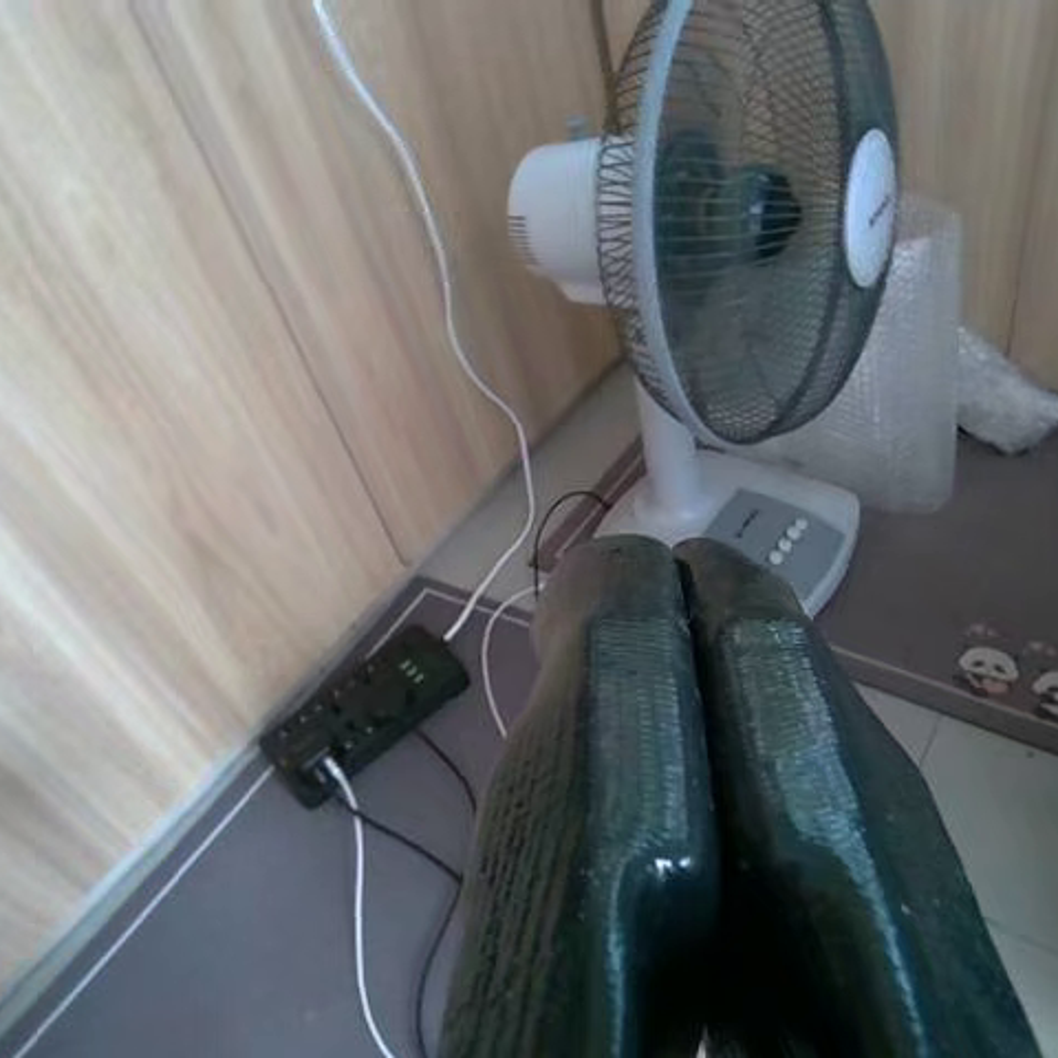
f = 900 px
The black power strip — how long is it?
19.4 centimeters

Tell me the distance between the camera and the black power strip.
85.8 centimeters

